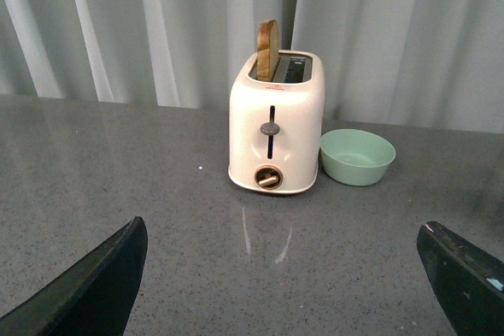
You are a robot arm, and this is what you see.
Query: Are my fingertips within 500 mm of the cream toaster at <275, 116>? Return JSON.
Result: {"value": true}
